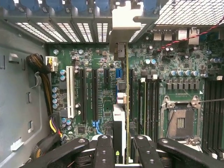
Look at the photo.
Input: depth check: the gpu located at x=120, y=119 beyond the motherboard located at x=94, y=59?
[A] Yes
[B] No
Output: B
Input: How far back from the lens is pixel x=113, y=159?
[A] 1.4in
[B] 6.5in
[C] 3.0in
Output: C
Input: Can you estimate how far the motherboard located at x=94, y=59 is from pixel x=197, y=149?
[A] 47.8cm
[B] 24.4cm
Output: B
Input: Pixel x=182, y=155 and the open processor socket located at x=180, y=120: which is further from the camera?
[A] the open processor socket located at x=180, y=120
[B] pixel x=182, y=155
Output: A
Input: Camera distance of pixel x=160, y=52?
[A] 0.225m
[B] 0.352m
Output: A
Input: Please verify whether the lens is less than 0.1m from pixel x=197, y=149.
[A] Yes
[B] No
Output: B
